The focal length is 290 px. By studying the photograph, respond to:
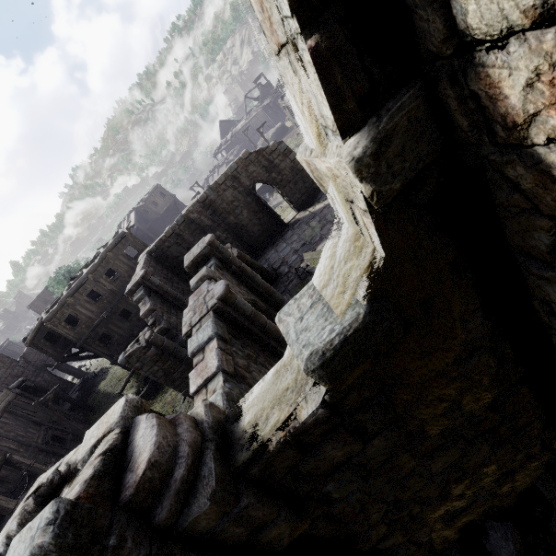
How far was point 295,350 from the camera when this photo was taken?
2.32 m

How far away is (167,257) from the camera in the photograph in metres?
21.5

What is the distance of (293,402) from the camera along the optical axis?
2484 millimetres

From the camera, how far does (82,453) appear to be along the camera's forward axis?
281 cm

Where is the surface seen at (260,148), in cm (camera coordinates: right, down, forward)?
(-120, -884, 2017)

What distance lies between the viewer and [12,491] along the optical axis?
43.3 feet

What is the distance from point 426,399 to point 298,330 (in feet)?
4.99

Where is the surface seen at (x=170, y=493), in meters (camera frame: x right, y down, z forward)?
(-0.82, 1.66, 2.28)

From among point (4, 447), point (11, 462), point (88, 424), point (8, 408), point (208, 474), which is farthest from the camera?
point (88, 424)

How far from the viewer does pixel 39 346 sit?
77.4 feet

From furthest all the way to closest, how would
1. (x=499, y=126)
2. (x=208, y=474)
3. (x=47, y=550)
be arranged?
(x=208, y=474) → (x=47, y=550) → (x=499, y=126)

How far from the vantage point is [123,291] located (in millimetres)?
24243

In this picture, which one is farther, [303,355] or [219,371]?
[219,371]

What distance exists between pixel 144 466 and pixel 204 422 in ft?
2.13

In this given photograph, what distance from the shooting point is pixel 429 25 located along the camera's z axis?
49.6 inches

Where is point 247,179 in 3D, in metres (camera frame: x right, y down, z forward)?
(-2.14, -6.95, 20.73)

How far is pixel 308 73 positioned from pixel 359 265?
128 centimetres

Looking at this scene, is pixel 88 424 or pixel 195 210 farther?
pixel 88 424

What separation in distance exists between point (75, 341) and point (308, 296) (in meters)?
26.2

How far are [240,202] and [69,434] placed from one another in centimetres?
1987

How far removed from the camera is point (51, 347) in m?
24.0

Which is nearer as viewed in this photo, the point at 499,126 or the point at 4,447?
the point at 499,126

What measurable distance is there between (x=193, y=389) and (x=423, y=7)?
5770mm
